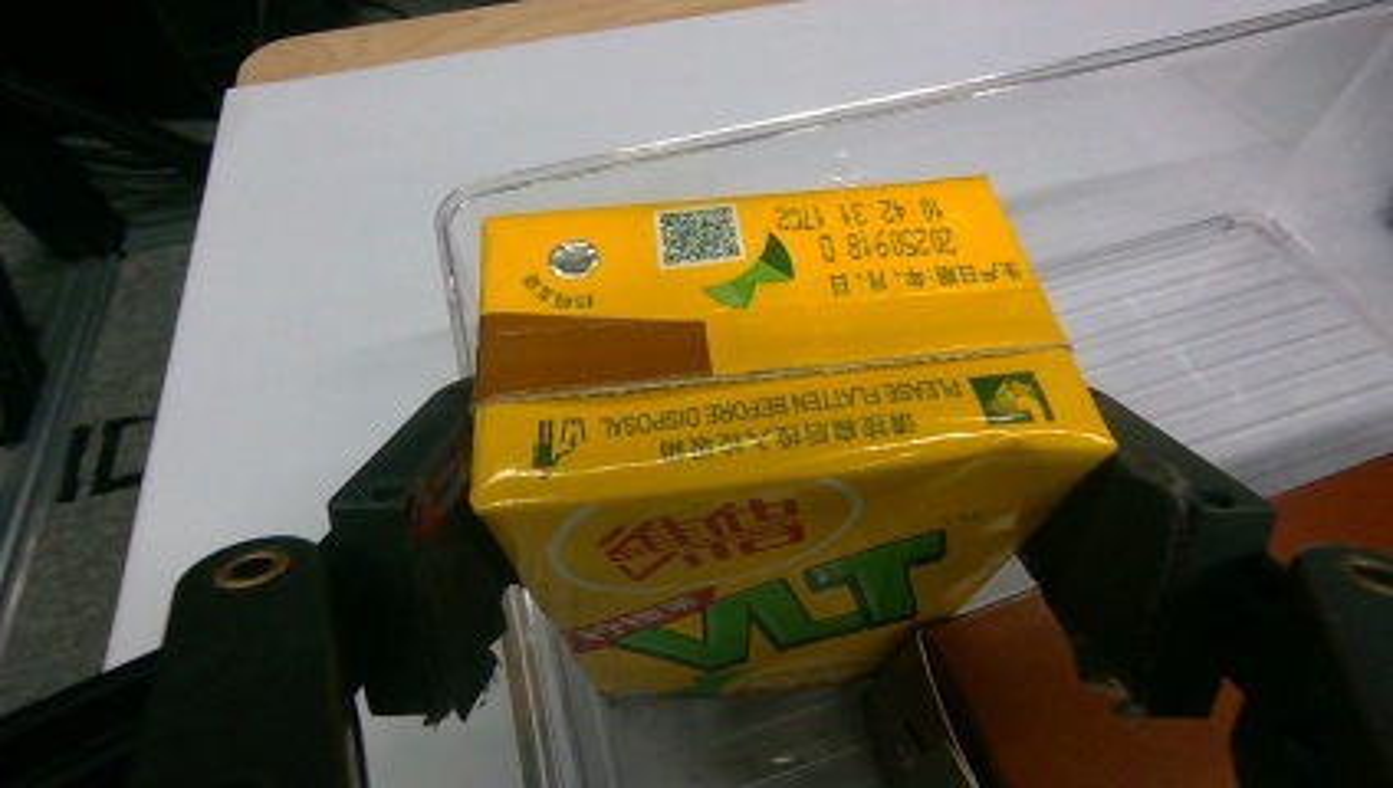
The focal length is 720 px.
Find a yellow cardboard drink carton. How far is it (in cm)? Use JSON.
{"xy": [790, 428], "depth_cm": 6.3}
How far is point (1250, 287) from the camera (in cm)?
22.9
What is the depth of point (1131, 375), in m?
0.210
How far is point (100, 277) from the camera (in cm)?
112.3
